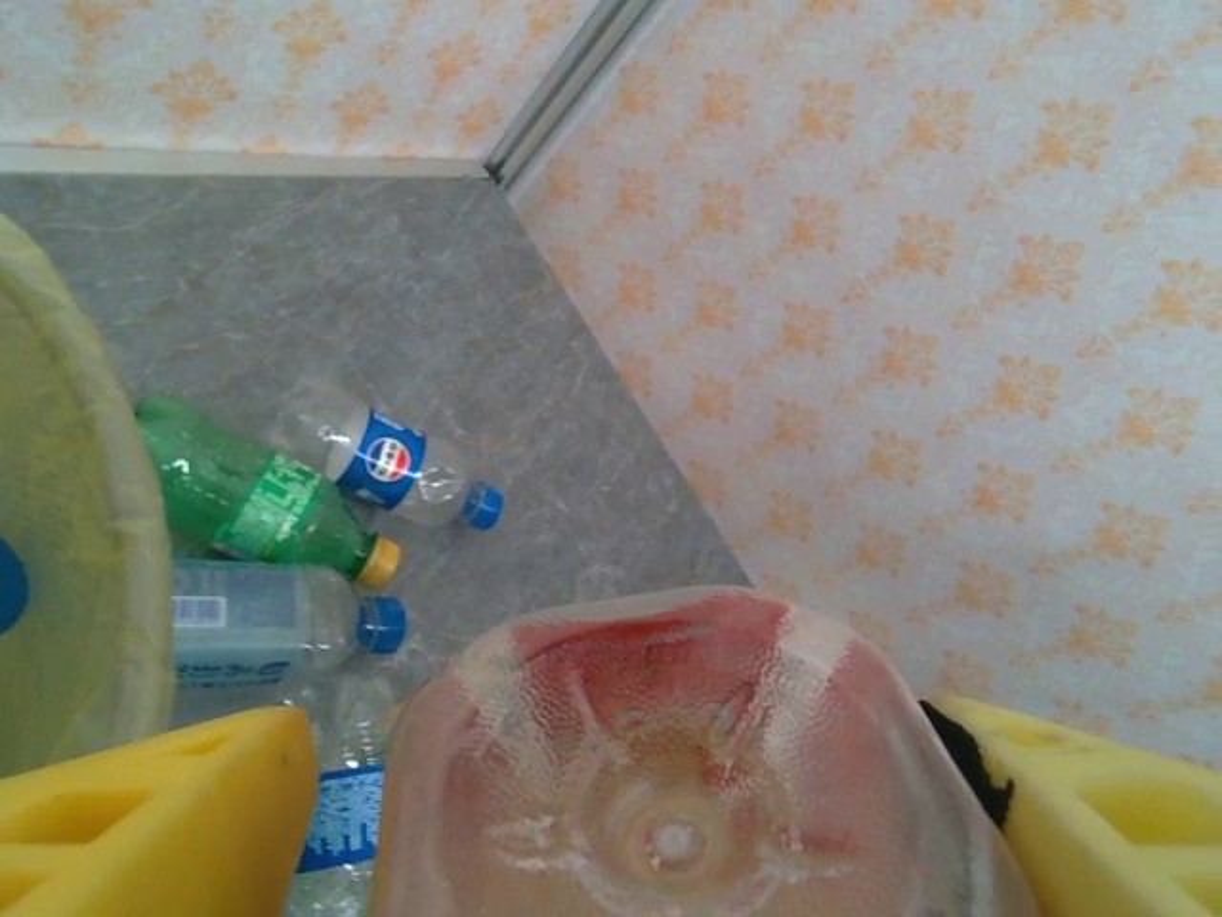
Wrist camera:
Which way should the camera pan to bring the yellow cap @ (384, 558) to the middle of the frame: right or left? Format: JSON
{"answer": "left"}
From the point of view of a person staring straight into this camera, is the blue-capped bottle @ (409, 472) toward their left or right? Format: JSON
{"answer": "right"}
